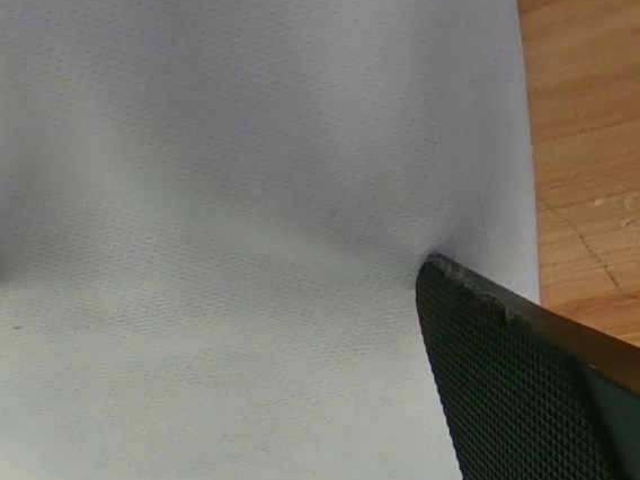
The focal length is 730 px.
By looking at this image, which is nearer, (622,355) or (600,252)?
(622,355)

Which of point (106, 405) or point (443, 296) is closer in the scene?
point (443, 296)

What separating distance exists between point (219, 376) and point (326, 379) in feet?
0.081

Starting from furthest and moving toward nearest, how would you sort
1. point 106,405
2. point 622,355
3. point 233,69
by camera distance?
1. point 106,405
2. point 233,69
3. point 622,355

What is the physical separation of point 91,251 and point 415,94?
0.071m

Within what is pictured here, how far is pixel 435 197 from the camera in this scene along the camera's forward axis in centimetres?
14.7

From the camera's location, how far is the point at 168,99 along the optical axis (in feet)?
0.418

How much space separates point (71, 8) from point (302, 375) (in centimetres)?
9.8

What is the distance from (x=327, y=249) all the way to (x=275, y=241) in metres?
0.011

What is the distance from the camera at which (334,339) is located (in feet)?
0.547

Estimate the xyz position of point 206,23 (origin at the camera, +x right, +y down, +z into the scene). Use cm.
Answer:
(-1.9, -3.7, 12.0)

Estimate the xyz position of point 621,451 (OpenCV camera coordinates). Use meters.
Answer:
(0.032, 0.022, 0.086)

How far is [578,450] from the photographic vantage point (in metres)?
0.095

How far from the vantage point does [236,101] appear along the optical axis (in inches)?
5.09

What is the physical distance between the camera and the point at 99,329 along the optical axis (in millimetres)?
158

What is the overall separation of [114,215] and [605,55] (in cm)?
9.5

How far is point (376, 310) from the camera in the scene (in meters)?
0.162

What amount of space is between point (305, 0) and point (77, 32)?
3.9cm

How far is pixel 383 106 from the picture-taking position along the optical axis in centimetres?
13.4

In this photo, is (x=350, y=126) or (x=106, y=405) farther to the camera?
(x=106, y=405)

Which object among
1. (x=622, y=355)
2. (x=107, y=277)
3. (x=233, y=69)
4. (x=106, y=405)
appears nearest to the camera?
(x=622, y=355)

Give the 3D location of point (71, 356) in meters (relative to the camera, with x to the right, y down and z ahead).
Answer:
(-0.057, 0.027, 0.162)

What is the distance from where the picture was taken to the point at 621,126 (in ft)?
0.466
